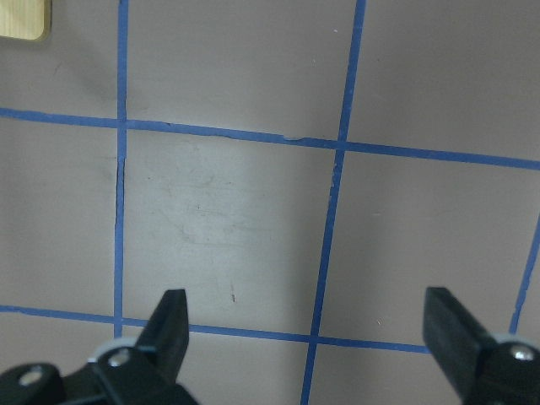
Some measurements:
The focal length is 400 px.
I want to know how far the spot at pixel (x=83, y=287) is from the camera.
about 47.1 cm
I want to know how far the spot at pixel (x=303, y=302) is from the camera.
about 47.4 cm
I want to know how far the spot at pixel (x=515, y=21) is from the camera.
about 40.4 cm
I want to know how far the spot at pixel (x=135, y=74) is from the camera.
about 41.7 cm
